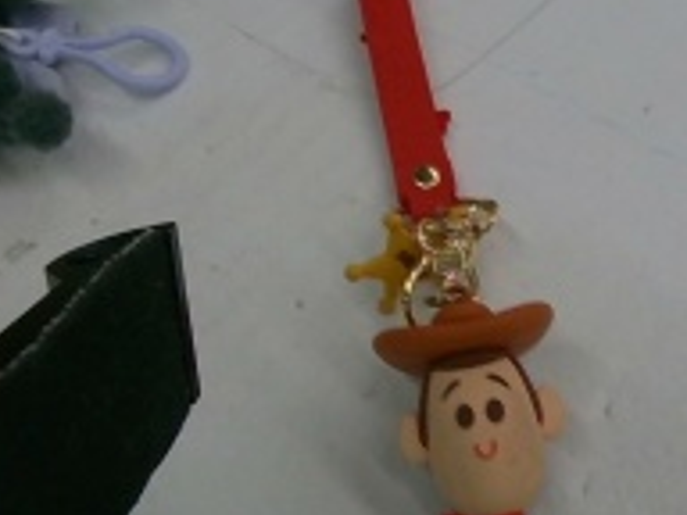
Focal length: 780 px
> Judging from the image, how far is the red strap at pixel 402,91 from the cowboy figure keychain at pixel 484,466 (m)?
0.120 meters
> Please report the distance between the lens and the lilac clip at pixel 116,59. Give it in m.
0.271 meters
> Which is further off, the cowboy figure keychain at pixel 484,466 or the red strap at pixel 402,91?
the red strap
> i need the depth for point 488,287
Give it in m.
0.198 meters
